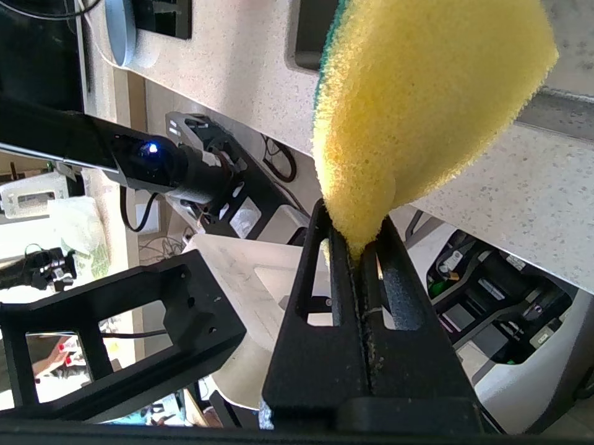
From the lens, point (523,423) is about 975 mm away.
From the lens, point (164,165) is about 577 mm away.
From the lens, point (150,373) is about 263 mm away.
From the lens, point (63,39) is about 1282 mm away.
